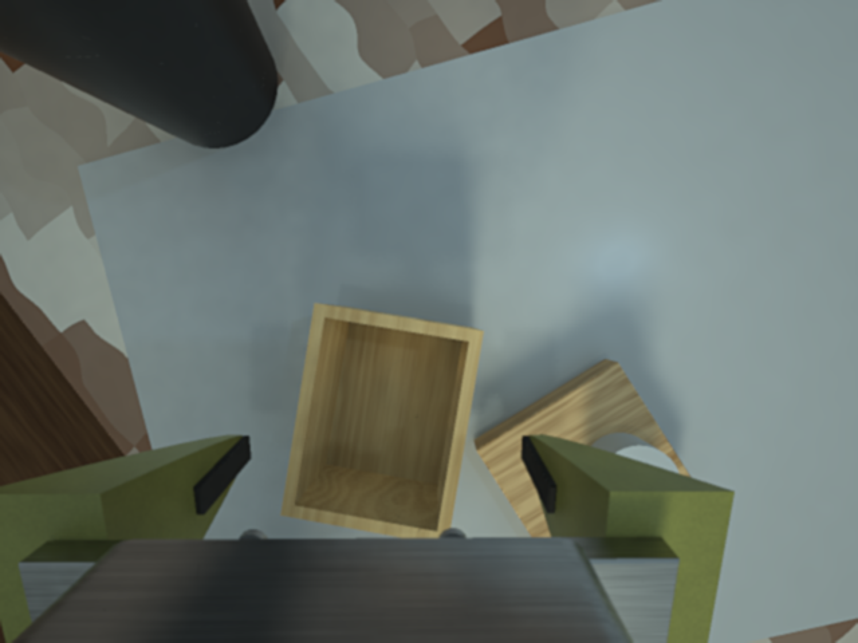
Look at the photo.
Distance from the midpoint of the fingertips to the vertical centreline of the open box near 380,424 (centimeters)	0.5 cm
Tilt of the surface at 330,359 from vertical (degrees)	0 degrees
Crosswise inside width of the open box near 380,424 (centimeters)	5.3 cm
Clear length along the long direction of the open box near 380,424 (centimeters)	7.0 cm
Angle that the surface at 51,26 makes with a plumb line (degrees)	7 degrees
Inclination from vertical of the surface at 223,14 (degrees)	7 degrees
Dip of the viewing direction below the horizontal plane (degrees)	88 degrees
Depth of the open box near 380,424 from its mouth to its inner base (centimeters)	3.8 cm
